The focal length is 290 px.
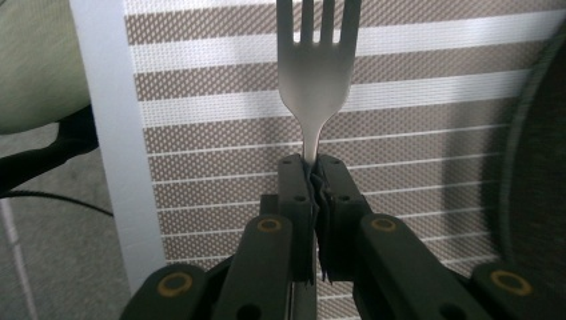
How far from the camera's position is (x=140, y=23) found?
117mm

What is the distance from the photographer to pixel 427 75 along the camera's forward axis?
125mm

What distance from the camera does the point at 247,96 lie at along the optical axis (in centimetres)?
12.4

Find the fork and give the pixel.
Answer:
[318, 74]

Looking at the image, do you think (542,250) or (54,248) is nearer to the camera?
(542,250)

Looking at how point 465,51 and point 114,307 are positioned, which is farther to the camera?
point 114,307

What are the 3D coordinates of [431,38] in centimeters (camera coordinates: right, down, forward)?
(6.3, -5.1, 12.1)

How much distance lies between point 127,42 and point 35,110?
0.520ft

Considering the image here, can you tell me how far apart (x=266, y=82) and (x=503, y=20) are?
0.103 meters

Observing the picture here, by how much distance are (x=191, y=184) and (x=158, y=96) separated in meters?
0.041

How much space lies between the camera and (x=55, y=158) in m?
0.359

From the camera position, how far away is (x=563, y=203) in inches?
4.99

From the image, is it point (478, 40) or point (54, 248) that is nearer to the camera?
point (478, 40)

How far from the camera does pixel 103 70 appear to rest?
0.395 feet

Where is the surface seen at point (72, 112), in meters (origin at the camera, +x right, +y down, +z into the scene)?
(-0.169, -0.038, 0.232)

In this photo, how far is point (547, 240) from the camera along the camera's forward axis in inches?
4.96

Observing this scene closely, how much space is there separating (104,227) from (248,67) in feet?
3.074

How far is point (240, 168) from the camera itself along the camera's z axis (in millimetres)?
131
